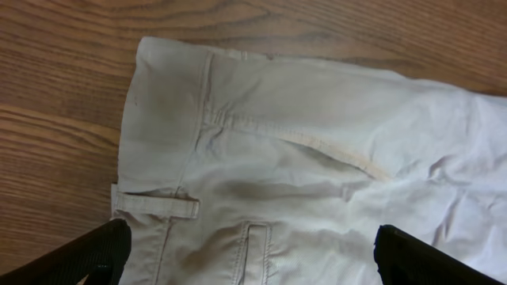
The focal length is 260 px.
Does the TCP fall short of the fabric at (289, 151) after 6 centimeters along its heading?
yes

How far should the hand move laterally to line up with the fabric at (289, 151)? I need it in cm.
right by 2.9 centimeters

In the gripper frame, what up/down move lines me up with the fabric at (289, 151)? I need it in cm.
down by 2.6 centimeters

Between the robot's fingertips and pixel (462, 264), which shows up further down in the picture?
pixel (462, 264)

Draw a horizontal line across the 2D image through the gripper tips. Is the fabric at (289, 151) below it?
no

